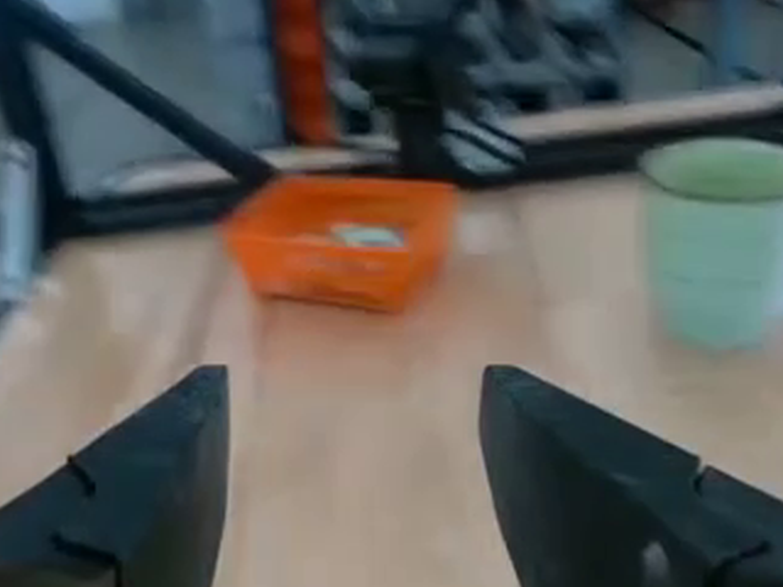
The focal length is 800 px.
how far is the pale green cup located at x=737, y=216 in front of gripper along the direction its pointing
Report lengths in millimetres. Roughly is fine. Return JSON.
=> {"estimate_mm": 291}
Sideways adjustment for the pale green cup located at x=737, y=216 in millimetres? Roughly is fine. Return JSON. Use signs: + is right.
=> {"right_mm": 225}
